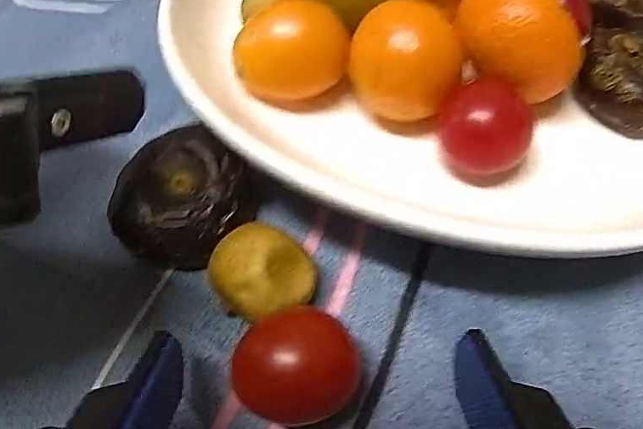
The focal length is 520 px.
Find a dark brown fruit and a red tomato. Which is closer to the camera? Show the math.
Dark brown fruit: at (626, 86), depth: about 15.4 cm
Red tomato: at (296, 365), depth: about 11.1 cm
Comparison: 11.1 < 15.4
Answer: red tomato
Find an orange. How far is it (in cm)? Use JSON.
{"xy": [518, 32], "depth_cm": 14.7}
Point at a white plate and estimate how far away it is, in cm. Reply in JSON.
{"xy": [589, 193], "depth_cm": 15.2}
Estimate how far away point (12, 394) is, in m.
0.132
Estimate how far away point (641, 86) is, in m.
0.153
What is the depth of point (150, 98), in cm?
19.8
